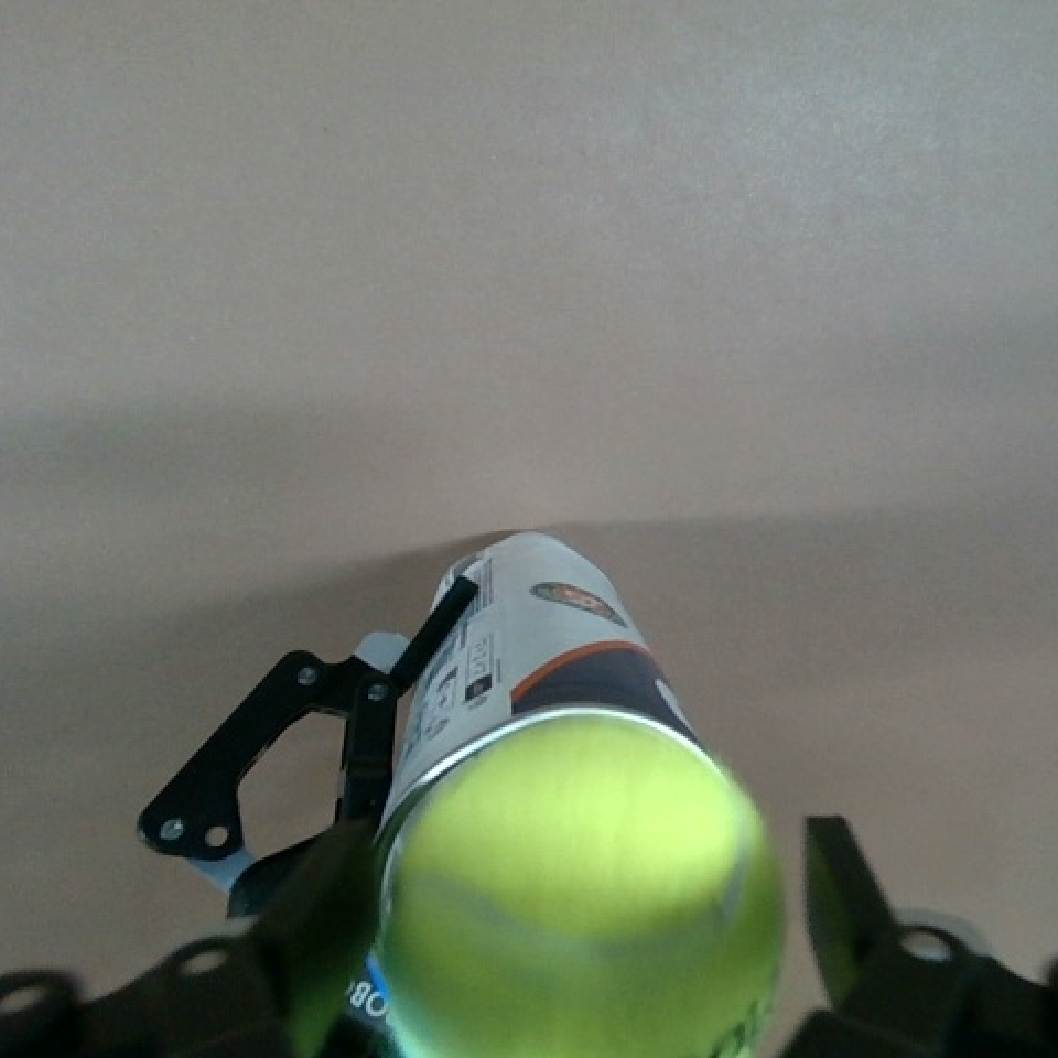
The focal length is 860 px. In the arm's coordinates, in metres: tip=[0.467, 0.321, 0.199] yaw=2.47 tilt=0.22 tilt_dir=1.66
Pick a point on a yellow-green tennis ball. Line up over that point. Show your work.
Yellow-green tennis ball: pixel (589, 893)
Spot straight below the gripper: (590, 842)
Error right in the image: about -0.001 m
Error up in the image: about 0.000 m
Image right, in the arm's axes = (cos(yaw), sin(yaw)) = (cos(2.47), sin(2.47)) = (-0.783, 0.622)
Image up, in the arm's axes = (-sin(yaw), cos(yaw)) = (-0.622, -0.783)
Move = error right * image right + error up * image up = -0.001 * (-0.783, 0.622) + 0.000 * (-0.622, -0.783) = (0.001, -0.001) m
New position = tip + move = (0.467, 0.321) + (0.001, -0.001) = (0.468, 0.320) m
Distance to move = sqrt(0.001^2 + (-0.001)^2) = 0.001 m
Lined up to begin with (within 0.02 m)? 0.001 < 0.02, so yes
